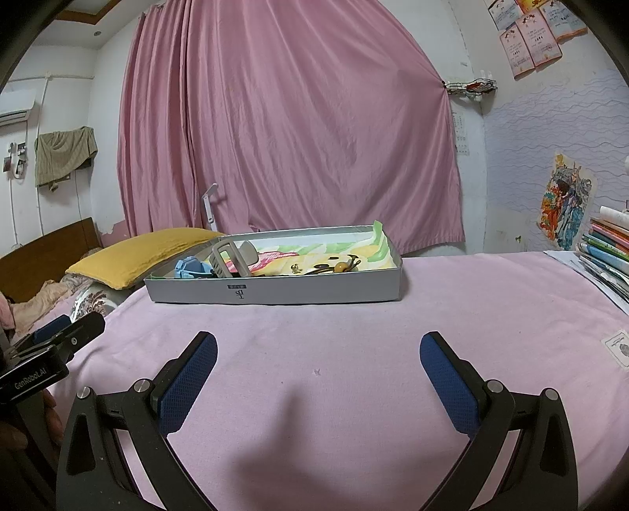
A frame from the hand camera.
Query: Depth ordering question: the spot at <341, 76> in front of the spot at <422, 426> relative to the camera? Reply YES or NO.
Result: NO
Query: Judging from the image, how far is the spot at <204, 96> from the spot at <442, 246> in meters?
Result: 1.832 m
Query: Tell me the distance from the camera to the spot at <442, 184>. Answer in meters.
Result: 1.195 m
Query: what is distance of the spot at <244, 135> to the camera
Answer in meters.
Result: 1.272 m
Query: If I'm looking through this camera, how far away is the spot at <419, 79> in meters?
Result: 0.968 m
